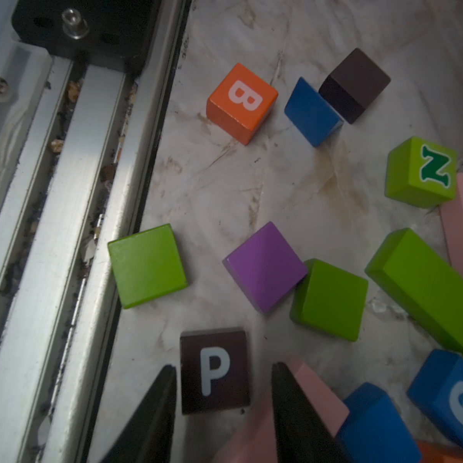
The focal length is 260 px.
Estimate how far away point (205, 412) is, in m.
0.111
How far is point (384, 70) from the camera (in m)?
0.180
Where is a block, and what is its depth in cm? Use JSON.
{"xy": [406, 267], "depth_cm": 13.4}
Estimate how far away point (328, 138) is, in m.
0.162
